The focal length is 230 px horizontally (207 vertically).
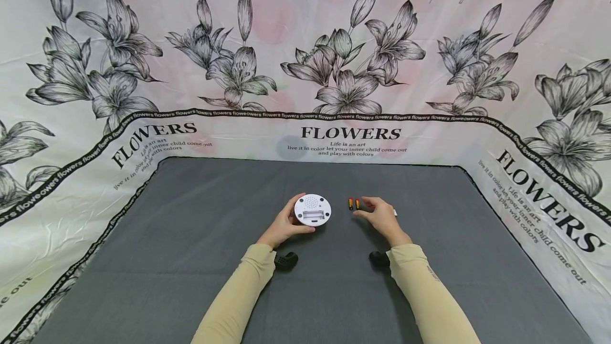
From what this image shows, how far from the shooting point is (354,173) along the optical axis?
0.772m

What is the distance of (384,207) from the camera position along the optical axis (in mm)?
547

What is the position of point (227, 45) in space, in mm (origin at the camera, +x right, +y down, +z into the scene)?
(-172, -330, 542)

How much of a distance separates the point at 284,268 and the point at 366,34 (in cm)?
60.7

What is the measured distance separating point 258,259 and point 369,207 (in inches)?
13.15

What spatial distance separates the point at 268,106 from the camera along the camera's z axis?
0.655 metres

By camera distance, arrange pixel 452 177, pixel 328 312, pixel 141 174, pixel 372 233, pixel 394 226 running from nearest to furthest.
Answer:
pixel 328 312
pixel 394 226
pixel 372 233
pixel 141 174
pixel 452 177

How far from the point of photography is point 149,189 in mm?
680

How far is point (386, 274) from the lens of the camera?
19.49 inches

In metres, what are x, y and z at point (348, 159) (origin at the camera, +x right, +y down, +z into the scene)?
(0.163, -0.050, 0.792)

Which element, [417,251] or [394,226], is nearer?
[417,251]

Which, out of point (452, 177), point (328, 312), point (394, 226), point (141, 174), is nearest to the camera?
point (328, 312)

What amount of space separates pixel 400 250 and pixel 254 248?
0.295 metres

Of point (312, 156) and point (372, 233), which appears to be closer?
point (372, 233)

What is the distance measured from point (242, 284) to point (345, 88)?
0.553 metres

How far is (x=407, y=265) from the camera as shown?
0.430 m

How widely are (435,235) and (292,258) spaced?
37.0 centimetres

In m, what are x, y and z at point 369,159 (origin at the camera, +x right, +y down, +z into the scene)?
(0.235, -0.048, 0.786)

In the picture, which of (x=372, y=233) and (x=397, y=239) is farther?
(x=372, y=233)

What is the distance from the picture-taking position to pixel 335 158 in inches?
31.02

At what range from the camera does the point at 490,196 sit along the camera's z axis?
67.4cm

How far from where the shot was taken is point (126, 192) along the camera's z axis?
0.614 meters

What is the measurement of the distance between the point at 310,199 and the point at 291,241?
127 mm
